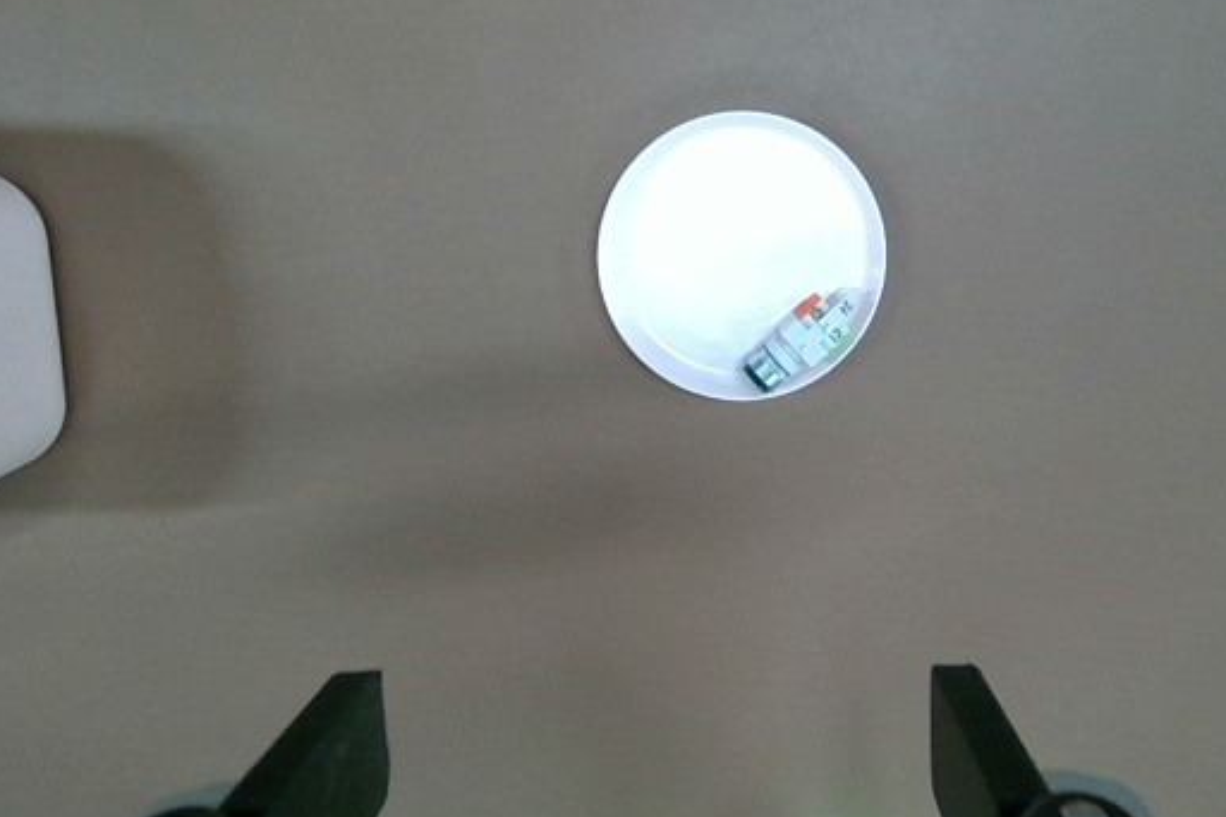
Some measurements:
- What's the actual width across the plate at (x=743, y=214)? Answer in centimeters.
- 18.3 cm
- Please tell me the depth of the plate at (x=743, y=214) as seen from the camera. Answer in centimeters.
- 60.0 cm
